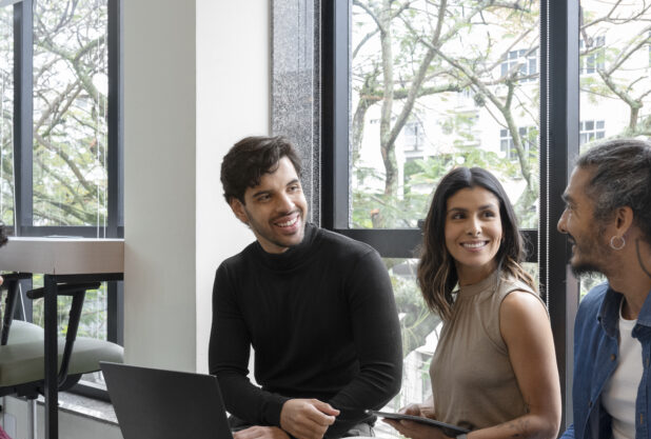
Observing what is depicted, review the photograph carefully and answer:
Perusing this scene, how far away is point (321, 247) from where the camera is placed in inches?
91.5

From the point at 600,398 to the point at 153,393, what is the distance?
101 cm

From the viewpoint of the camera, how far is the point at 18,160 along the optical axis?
467 centimetres

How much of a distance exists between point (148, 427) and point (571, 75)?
4.47ft

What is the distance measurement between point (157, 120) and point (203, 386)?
1.21m

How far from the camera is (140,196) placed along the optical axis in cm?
299

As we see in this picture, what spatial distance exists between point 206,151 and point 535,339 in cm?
133

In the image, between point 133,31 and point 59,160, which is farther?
point 59,160

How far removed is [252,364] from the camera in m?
2.85

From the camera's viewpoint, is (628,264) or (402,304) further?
(402,304)

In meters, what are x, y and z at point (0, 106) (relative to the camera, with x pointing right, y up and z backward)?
(-1.62, 0.56, -4.86)

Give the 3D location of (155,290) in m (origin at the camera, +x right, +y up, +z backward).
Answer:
(-0.53, -0.22, -2.91)

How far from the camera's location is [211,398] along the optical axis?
6.40ft

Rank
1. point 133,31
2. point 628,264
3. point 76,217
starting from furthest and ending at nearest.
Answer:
point 76,217
point 133,31
point 628,264

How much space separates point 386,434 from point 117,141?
6.44 feet

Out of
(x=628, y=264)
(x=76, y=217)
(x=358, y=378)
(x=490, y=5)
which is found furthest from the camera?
(x=76, y=217)

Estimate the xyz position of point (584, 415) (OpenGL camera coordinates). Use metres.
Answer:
(0.49, -0.37, -1.66)

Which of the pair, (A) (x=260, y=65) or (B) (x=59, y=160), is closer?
(A) (x=260, y=65)

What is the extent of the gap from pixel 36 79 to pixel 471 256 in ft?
10.5

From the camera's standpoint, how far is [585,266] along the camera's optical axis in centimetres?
164

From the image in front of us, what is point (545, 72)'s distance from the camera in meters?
2.36

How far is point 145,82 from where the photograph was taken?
9.81 feet

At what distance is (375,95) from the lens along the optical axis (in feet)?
9.66
